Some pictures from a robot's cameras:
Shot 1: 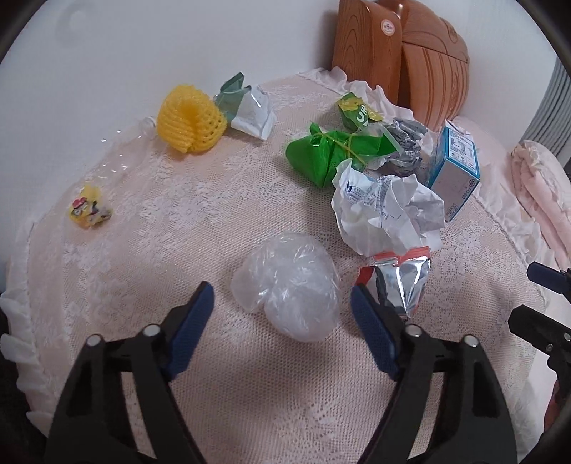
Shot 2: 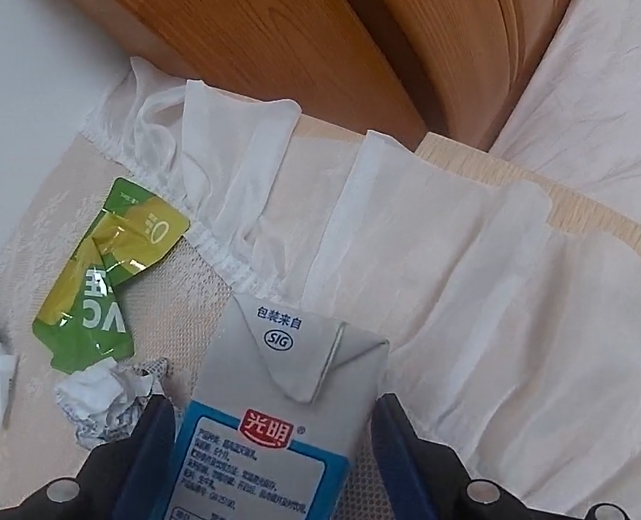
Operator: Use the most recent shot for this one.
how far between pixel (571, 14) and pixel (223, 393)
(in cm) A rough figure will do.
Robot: 75 cm
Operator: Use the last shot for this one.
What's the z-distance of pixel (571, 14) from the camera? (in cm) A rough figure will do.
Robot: 55 cm
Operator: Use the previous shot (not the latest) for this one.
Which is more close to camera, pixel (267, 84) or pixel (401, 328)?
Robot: pixel (401, 328)
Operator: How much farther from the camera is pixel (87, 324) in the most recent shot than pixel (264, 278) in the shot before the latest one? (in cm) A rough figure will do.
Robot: 8 cm
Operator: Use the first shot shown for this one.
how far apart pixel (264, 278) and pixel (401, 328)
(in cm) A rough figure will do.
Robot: 8 cm
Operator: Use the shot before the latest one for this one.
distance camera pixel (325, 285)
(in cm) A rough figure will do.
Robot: 12 cm
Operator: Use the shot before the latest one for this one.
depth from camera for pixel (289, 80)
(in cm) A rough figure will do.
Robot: 33 cm
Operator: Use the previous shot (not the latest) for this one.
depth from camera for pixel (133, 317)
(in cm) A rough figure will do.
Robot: 13 cm
